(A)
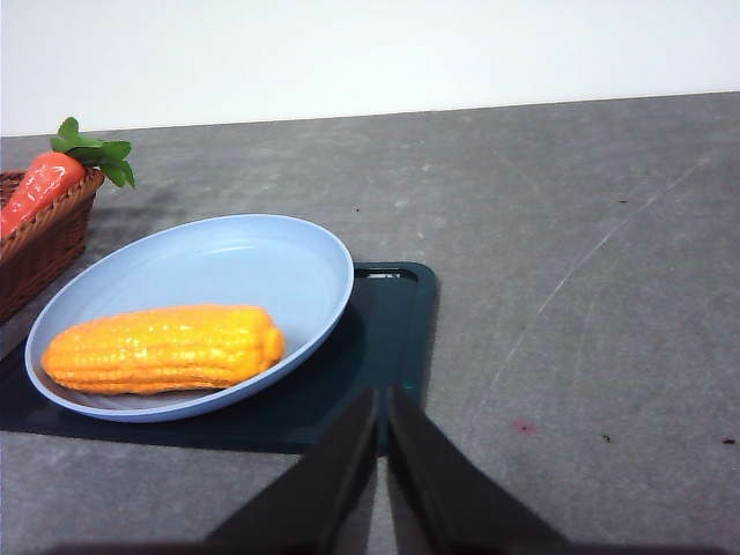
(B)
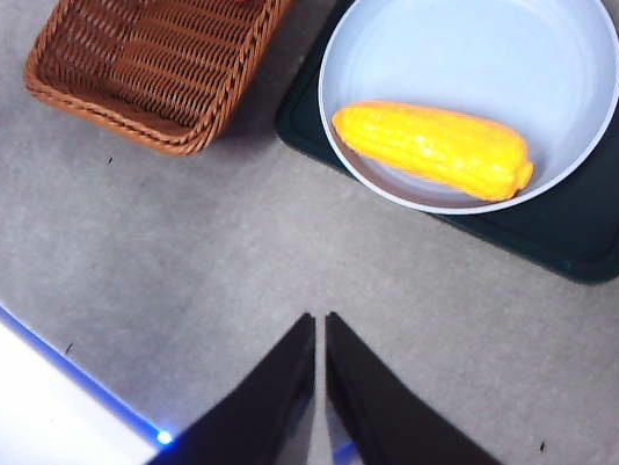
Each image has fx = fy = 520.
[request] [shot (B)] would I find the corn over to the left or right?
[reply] right
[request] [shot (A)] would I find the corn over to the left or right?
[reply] left
